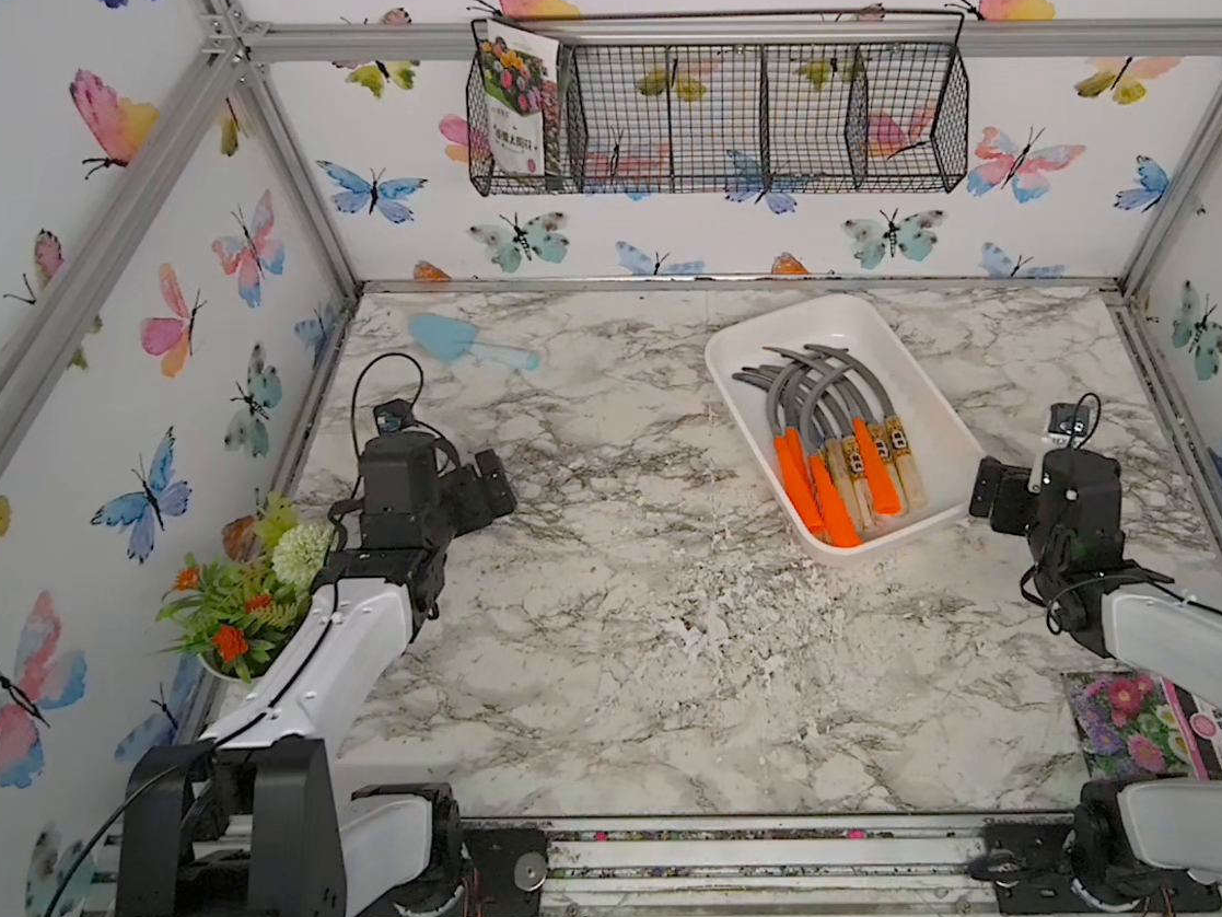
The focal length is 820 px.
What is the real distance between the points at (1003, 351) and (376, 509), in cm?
85.7
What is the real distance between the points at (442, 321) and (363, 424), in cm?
19.5
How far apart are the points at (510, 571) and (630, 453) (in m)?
0.206
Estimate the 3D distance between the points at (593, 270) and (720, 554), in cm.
51.3
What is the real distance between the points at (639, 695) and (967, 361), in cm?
62.8
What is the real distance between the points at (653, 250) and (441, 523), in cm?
62.4
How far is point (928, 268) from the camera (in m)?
1.257
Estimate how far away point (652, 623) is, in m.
0.908
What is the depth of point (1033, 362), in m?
1.146
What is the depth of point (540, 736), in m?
0.836
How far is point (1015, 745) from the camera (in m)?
0.829
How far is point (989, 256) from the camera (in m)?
1.249
